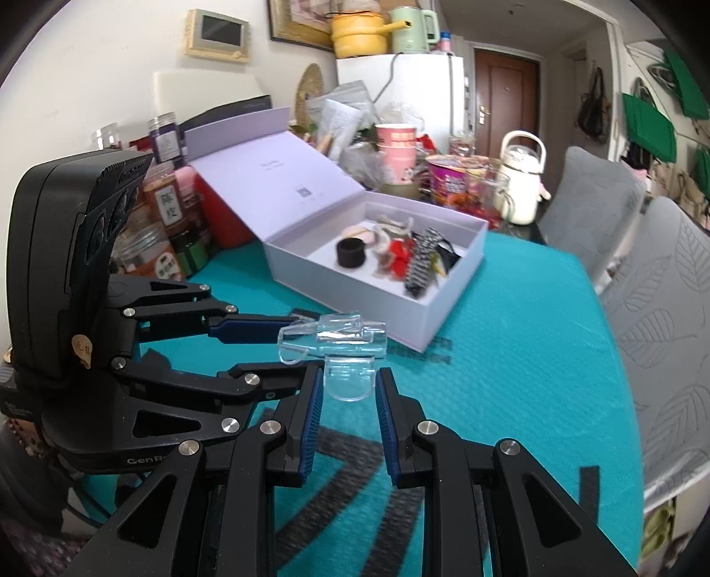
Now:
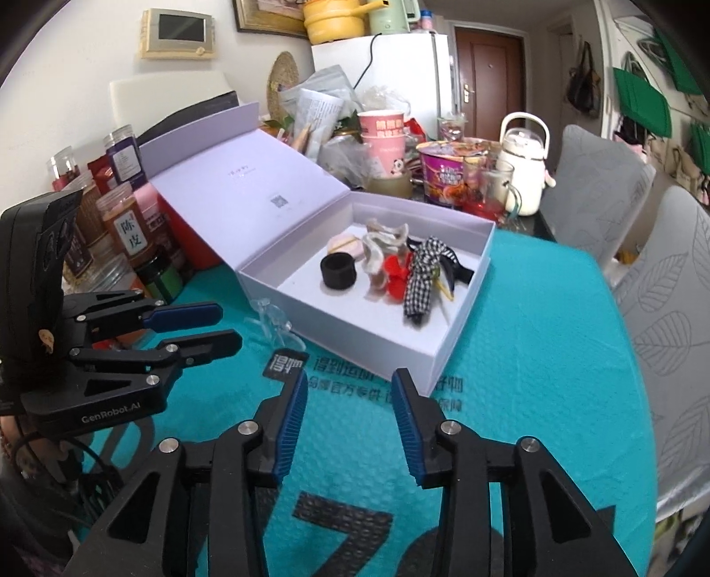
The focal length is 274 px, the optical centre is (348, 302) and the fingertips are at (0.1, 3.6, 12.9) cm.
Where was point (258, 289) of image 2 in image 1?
[282, 258]
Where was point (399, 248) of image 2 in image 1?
[403, 237]
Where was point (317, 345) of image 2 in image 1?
[329, 308]
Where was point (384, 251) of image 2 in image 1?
[391, 237]
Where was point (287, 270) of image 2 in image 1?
[308, 249]
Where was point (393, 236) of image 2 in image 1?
[399, 228]
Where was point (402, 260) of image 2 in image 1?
[405, 246]
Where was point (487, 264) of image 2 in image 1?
[480, 257]
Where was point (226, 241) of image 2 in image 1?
[257, 219]
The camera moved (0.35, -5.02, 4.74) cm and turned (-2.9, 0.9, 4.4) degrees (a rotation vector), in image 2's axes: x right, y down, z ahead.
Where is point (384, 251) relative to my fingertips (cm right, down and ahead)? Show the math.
Same point in image 1: (391, 237)
Lens distortion: small
Without the rotation = (391, 237) rotated by (2.9, -0.9, -4.4) degrees = (381, 219)
Shift in y = 219 - 251 = -32 px
Pixels from centre = 219 - 302 = -83 px
Depth = (focal length · move down - pixels from centre · move ahead) / shift = (274 · (-5.02) - (-83) · 4.74) / (-32) = (-1375.48 - (-393.42)) / (-32) = -982.06 / (-32) = 30.7 cm
Right of the camera ≈ 4.1 cm
Down from the camera ≈ -5.9 cm
Offset = (right, down, depth) - fingertips = (4.1, -5.9, 30.7) - (0.1, 3.6, 12.9) = (4.0, -9.5, 17.8) cm
Would the fingertips close on that exact spot? no
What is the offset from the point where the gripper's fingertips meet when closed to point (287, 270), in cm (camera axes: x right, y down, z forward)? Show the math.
Same point in image 1: (308, 249)
Lens distortion: small
Without the rotation = (308, 249) rotated by (2.9, -0.9, -4.4) degrees = (299, 238)
Shift in y = 238 - 270 = -32 px
Pixels from centre = 238 - 302 = -64 px
Depth = (focal length · move down - pixels from centre · move ahead) / shift = (274 · (-5.02) - (-64) · 4.74) / (-32) = (-1375.48 - (-303.36)) / (-32) = -1072.12 / (-32) = 33.5 cm
Right of the camera ≈ -7.6 cm
Down from the camera ≈ -4.1 cm
Offset = (right, down, depth) - fingertips = (-7.6, -4.1, 33.5) - (0.1, 3.6, 12.9) = (-7.7, -7.7, 20.6) cm
Would the fingertips close on that exact spot? no
